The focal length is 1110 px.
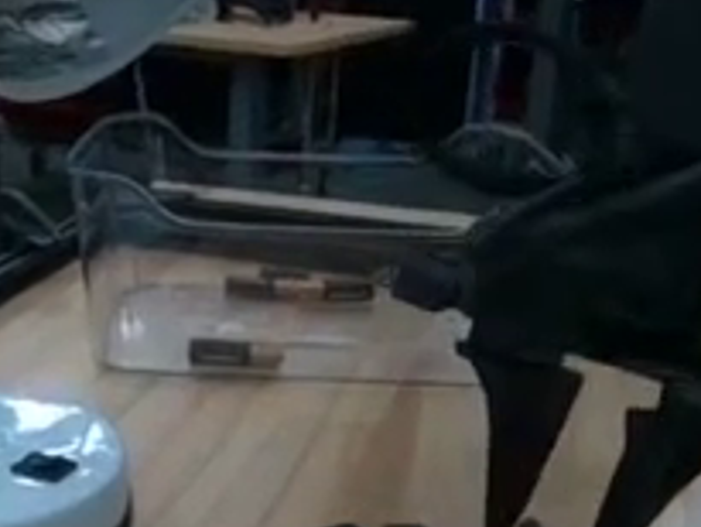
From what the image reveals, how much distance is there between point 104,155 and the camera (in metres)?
0.629

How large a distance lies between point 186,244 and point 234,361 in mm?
65

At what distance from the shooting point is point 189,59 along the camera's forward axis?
3.007m

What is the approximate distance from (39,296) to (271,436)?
230 mm

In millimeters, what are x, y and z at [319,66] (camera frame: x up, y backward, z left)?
(531, -3121, 94)

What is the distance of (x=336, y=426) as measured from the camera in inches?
20.82

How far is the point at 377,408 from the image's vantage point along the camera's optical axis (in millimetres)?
553

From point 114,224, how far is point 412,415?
0.177m

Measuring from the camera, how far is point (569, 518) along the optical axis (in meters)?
0.462

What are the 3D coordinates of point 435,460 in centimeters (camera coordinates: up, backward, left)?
(-9.0, -50.5, -3.8)

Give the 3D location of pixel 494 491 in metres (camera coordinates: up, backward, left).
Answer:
(-0.089, -0.431, -0.055)

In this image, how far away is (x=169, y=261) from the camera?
1.821 ft

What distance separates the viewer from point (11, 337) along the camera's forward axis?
2.002 feet

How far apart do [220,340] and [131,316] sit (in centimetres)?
4.7

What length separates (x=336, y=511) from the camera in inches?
17.85

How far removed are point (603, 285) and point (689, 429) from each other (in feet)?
0.188

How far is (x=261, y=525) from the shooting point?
1.433 ft
